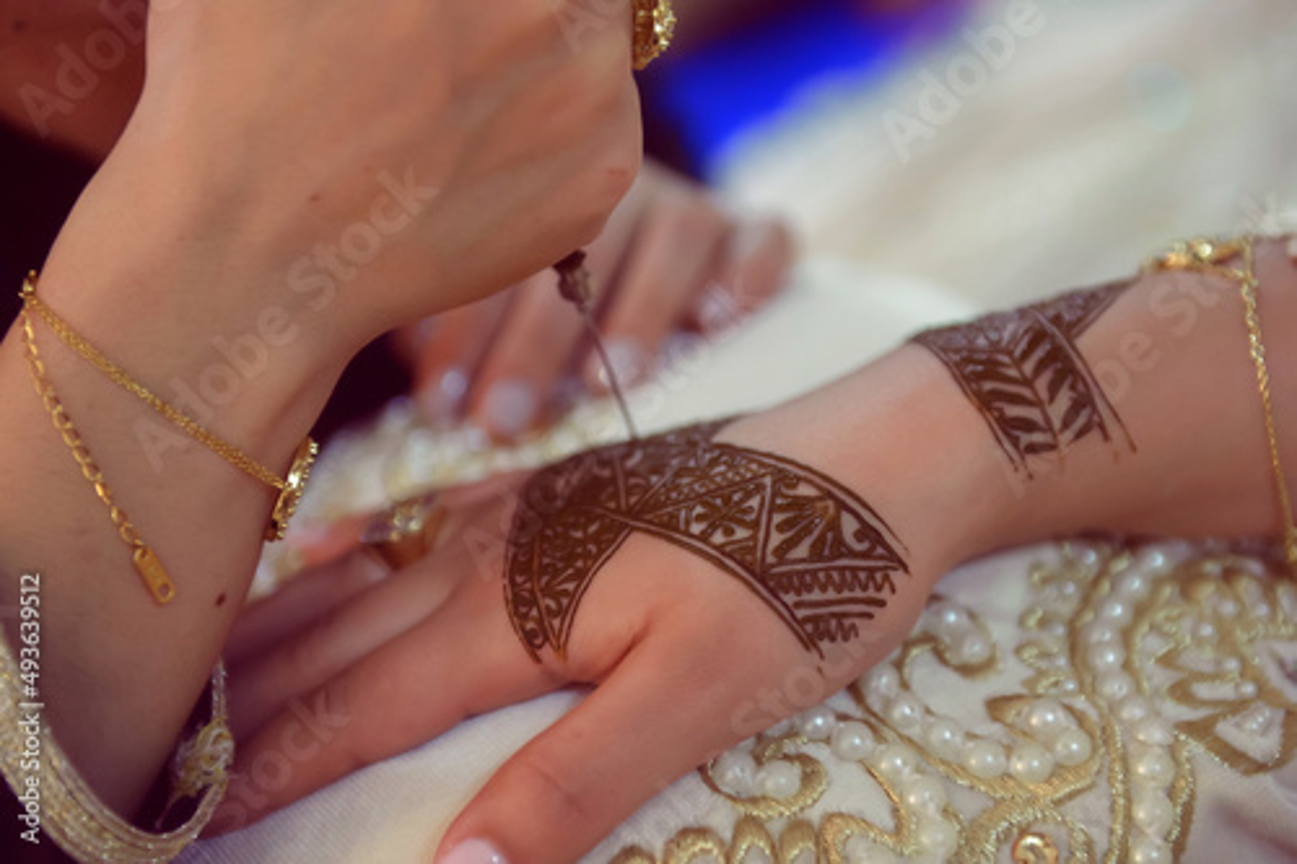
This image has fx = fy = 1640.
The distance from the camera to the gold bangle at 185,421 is 263 mm.
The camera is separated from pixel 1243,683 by 285 mm.
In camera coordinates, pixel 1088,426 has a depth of 293 mm.
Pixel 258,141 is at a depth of 258 mm.
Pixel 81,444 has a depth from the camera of 260 mm.
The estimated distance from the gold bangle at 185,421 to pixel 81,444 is 16 mm.
